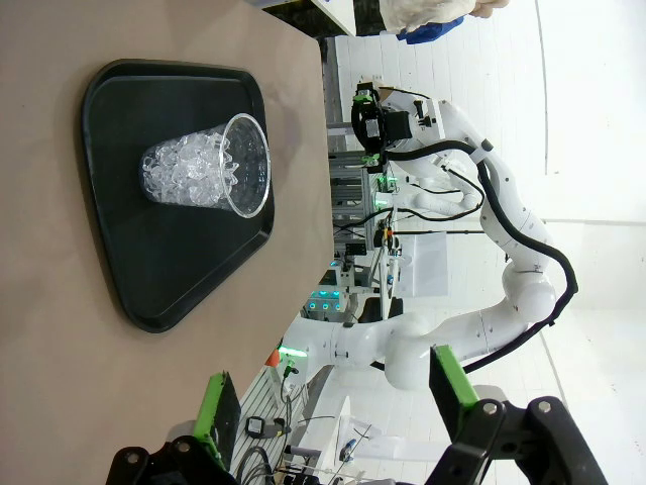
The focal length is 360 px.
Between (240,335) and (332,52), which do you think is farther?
(332,52)

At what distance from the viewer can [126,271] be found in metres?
0.306

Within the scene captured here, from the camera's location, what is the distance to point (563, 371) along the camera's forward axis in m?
3.062

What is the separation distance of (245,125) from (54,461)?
1.134 ft

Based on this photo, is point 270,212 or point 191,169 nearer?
point 191,169

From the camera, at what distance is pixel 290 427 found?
1076 millimetres

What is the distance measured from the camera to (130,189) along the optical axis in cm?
30.2

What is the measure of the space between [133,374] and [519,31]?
13.490 feet

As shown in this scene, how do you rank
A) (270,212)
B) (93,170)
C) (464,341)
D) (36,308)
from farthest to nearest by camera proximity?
(464,341) > (270,212) > (93,170) > (36,308)

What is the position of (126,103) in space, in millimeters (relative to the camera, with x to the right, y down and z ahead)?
(-191, -148, 279)

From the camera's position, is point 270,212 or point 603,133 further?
point 603,133

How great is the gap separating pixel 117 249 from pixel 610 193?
455.8 centimetres

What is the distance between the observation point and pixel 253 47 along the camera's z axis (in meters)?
0.495

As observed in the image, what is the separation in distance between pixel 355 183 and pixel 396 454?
183.7cm

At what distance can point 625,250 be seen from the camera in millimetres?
3416

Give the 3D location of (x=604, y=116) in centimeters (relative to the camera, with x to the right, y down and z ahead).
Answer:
(294.9, -158.3, 290.9)

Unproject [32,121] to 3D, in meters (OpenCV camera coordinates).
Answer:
(-0.220, -0.104, 0.187)

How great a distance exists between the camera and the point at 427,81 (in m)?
3.392

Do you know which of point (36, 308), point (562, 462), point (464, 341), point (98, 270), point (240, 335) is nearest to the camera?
point (562, 462)

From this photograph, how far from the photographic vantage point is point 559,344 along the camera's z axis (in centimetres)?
343.9

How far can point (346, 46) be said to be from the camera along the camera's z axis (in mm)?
3457

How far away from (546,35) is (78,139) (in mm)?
4146

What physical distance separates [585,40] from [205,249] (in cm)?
425.0
